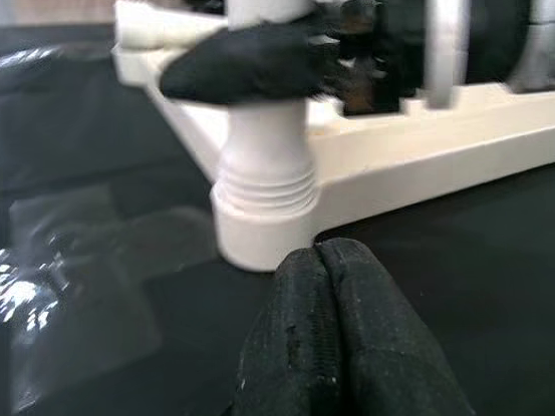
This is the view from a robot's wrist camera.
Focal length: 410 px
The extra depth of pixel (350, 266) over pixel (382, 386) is 2.1 cm.
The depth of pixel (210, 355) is 18.8 cm.
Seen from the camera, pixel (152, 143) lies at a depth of 33.9 cm.
